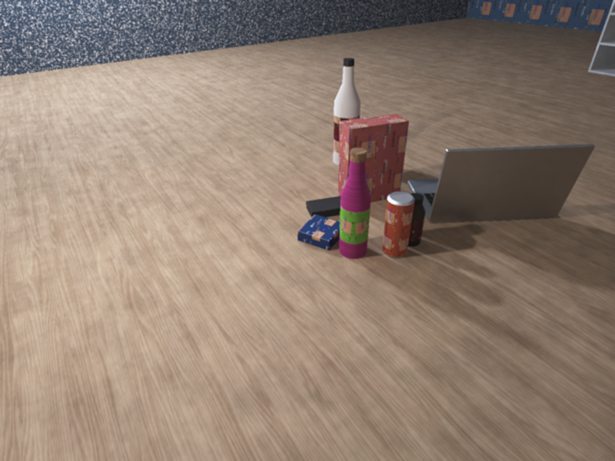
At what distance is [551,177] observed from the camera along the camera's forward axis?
86.8 centimetres

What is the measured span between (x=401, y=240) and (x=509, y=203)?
11.91 inches

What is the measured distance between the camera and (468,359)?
2.045ft

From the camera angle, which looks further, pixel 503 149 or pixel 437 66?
pixel 437 66

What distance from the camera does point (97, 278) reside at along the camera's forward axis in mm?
804

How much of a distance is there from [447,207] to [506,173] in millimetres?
141

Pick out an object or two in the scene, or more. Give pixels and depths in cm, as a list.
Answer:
- box [320, 232]: 87.5 cm
- bottle [355, 208]: 76.9 cm

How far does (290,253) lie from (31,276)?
0.53 metres

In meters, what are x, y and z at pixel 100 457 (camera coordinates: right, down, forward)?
(-0.267, 0.292, 0.510)

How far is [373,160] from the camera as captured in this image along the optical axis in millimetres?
966

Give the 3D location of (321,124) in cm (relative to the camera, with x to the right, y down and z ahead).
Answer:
(5.5, -41.3, 153.9)

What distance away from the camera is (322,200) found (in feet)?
3.30

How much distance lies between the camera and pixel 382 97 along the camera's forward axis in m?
1.82

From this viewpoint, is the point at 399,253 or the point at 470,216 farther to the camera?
the point at 470,216

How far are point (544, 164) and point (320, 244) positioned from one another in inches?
19.97

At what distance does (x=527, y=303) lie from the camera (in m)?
0.72

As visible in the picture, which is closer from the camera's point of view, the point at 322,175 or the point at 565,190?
the point at 565,190

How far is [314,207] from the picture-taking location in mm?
976
